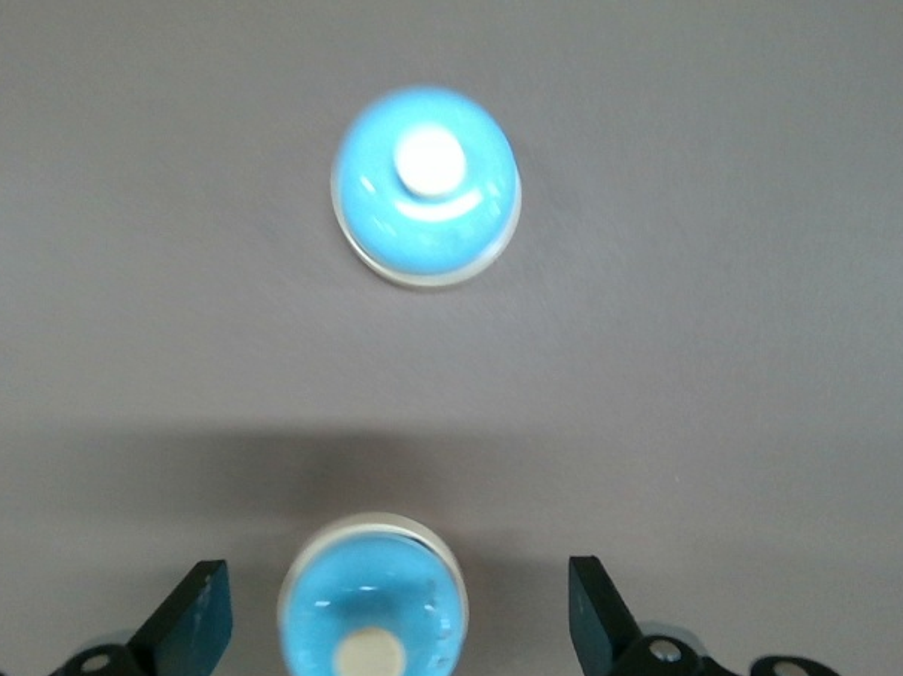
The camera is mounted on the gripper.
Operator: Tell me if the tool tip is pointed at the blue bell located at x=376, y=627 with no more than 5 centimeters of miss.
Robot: yes
